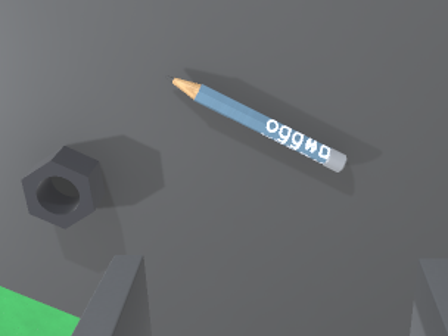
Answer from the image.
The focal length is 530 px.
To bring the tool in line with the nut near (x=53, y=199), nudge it left.
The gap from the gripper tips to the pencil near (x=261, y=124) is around 18.2 cm.
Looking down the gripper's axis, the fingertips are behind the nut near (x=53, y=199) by 17.9 cm.
